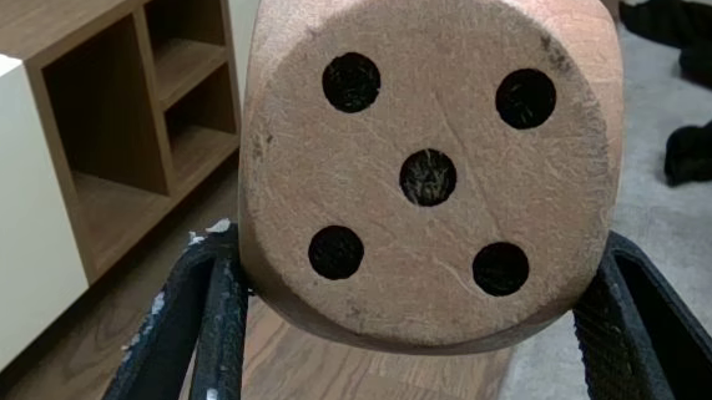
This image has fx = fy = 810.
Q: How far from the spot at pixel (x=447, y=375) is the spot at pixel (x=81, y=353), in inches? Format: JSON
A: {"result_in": 18.7}
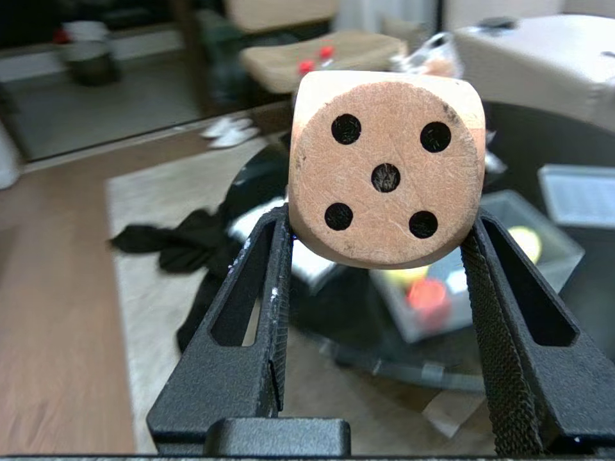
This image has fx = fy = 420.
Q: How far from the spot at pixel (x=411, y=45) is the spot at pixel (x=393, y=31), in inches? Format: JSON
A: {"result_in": 6.6}
